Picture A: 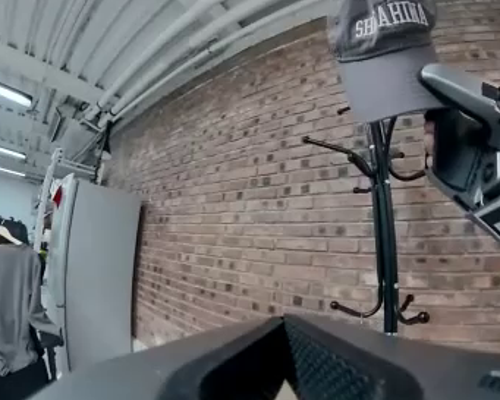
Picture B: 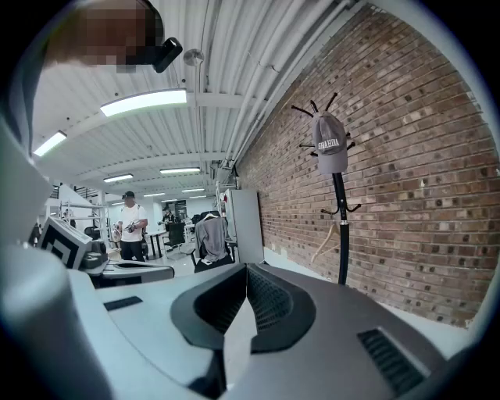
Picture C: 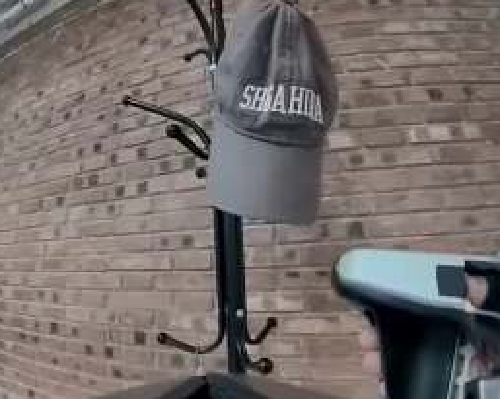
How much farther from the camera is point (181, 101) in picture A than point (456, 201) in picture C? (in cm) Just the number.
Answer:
112
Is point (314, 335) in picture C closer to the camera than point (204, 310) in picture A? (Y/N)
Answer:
Y.
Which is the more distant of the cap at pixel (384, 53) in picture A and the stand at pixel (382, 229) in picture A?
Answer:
stand
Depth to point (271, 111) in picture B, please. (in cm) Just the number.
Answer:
159
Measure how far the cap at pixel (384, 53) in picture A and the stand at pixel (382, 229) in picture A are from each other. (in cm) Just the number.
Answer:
42
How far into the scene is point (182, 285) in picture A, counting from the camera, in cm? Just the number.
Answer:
131
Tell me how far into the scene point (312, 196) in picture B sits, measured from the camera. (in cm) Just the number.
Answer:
112
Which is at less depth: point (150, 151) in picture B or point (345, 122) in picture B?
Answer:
point (345, 122) in picture B
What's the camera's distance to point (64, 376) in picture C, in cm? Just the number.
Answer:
82
